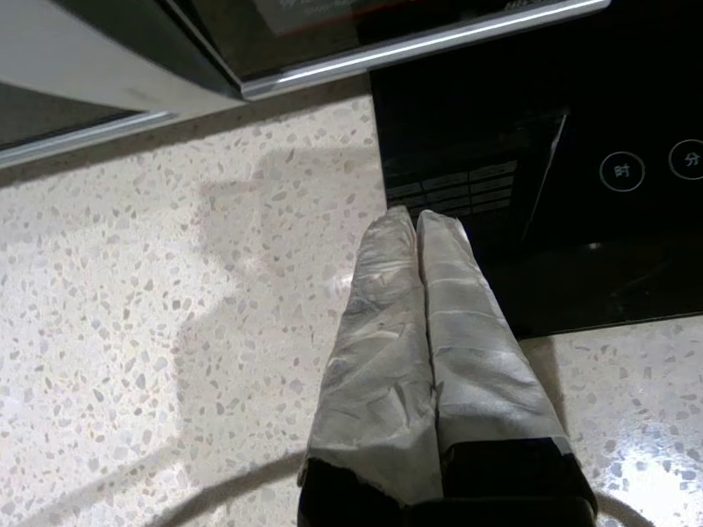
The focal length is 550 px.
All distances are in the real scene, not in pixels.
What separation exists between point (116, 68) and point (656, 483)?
0.548 ft

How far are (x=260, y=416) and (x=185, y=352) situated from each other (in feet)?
0.113

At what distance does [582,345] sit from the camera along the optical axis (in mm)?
155

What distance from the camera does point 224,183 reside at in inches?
7.65

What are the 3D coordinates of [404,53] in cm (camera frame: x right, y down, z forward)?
(1.4, -5.7, 14.7)

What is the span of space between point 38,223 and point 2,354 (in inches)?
1.98

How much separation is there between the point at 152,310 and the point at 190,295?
15 mm

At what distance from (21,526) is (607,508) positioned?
0.624 ft

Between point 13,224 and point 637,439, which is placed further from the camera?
point 13,224

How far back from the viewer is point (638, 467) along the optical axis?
14.8 centimetres

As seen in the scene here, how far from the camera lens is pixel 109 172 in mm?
206

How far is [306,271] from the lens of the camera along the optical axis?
7.15 inches

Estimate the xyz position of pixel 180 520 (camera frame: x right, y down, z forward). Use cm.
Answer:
(-5.5, 8.3, 17.7)

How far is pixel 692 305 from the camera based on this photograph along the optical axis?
0.491ft

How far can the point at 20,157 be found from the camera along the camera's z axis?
17.3cm

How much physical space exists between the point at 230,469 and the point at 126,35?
0.131 metres

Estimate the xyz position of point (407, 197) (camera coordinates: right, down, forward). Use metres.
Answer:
(0.018, -0.021, 0.174)

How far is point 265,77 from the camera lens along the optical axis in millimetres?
153

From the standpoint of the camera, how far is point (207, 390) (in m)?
0.182
